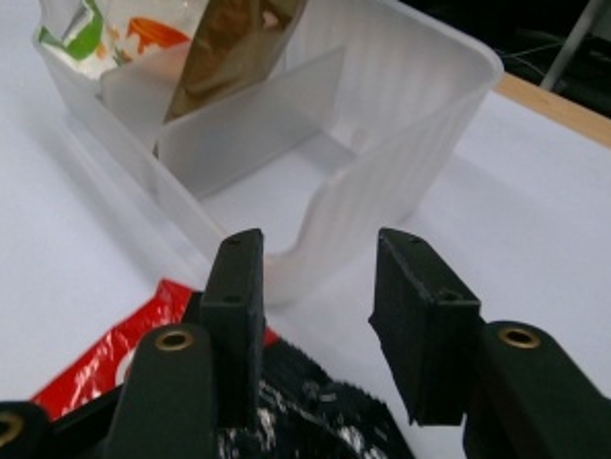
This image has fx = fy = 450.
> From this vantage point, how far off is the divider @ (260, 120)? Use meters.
0.250
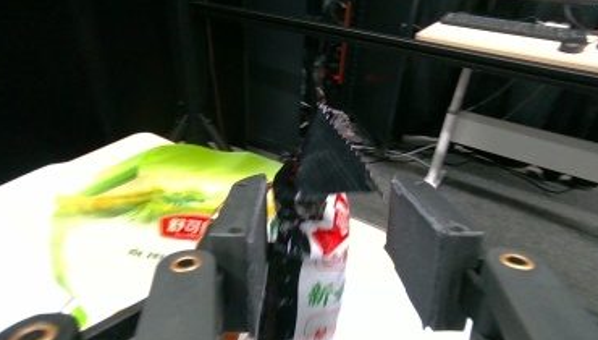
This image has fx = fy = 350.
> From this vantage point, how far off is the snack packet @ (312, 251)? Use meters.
0.097
